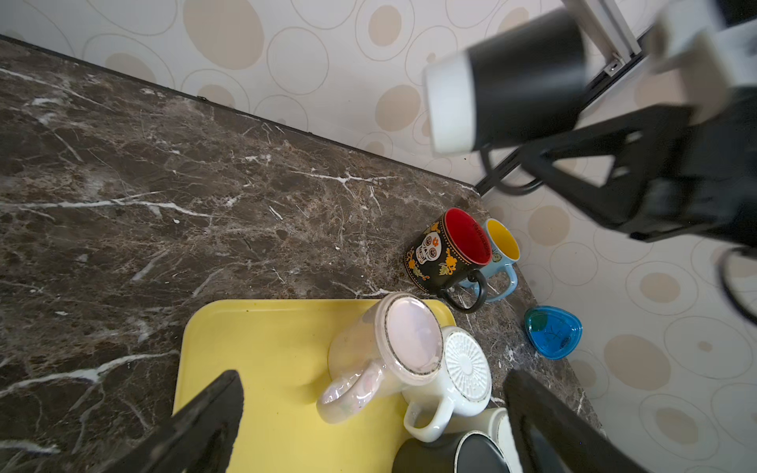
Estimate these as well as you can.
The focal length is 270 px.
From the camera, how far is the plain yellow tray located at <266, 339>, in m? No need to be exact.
Approximately 0.29 m.
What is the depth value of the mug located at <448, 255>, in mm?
Approximately 410 mm.
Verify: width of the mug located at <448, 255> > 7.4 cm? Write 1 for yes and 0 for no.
1
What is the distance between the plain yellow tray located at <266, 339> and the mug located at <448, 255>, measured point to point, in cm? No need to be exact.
Approximately 27 cm.
